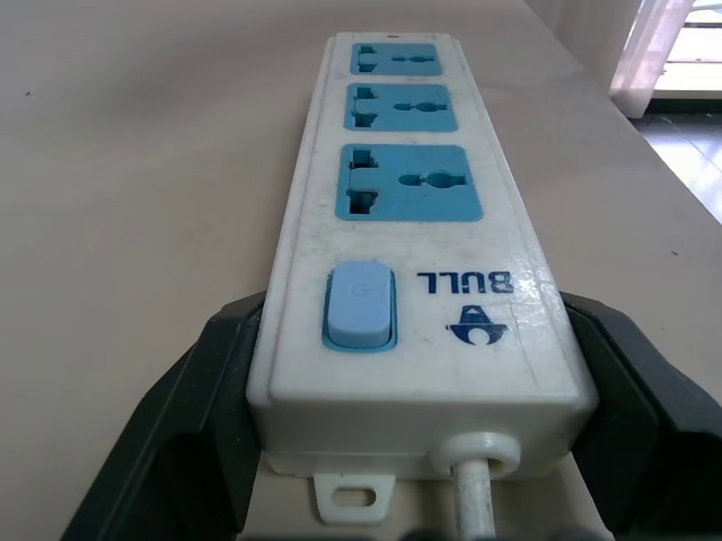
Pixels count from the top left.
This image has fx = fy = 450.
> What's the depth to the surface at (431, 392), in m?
0.070 m
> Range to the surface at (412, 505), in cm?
8.6 cm
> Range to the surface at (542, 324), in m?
0.078 m
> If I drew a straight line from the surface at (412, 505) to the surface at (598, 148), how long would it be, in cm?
16.7 cm
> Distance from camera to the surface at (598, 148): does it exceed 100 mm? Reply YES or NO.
YES
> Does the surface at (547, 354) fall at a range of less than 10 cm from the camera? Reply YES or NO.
YES
